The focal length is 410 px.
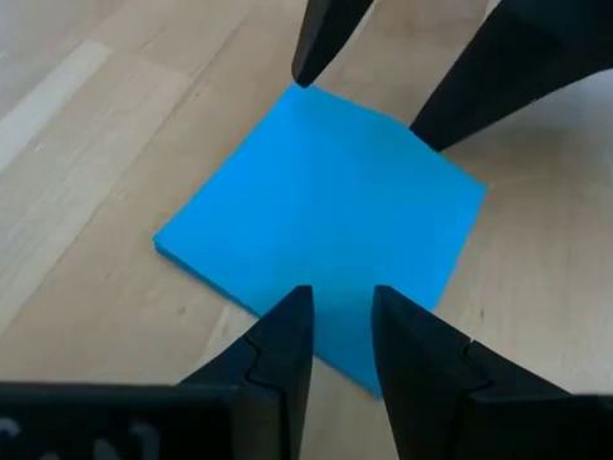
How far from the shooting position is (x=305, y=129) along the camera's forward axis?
0.138 meters

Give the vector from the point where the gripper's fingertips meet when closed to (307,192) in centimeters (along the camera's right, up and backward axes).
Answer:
(-0.7, 3.2, -1.7)

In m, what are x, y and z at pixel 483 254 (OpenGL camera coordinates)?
(0.056, -0.008, -0.131)

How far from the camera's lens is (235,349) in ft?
0.229

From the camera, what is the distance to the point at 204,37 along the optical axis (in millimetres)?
160

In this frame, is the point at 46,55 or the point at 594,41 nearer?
the point at 594,41

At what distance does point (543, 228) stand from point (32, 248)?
15.7 centimetres

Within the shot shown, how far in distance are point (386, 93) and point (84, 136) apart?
0.354 feet

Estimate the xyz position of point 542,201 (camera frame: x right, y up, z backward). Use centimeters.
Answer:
(8.2, 1.0, -14.6)

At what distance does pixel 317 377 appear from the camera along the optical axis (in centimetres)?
10.5

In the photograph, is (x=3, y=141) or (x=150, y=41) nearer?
(x=3, y=141)

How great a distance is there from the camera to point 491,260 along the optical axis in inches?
5.15

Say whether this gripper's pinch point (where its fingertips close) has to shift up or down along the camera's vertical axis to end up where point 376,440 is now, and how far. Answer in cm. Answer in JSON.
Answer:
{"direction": "down", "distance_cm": 3.1}

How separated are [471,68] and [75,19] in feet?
0.480

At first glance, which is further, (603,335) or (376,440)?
(603,335)

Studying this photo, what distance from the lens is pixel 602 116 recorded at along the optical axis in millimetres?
172

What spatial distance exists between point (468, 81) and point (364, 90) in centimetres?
3.7

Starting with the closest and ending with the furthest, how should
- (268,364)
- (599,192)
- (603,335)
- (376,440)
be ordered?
1. (268,364)
2. (376,440)
3. (603,335)
4. (599,192)

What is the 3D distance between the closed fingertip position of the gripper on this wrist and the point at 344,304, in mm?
4

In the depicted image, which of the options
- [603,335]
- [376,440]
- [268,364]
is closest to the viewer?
[268,364]

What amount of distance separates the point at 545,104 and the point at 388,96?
68mm

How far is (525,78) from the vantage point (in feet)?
0.417

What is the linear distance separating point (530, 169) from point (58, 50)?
0.177 m

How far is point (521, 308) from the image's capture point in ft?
0.407

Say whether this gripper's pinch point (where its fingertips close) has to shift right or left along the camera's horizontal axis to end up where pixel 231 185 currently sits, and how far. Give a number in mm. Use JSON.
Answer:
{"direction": "left", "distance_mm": 29}

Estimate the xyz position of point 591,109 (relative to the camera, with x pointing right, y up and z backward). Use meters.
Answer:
(0.119, 0.050, -0.174)

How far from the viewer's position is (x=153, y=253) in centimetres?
11.4
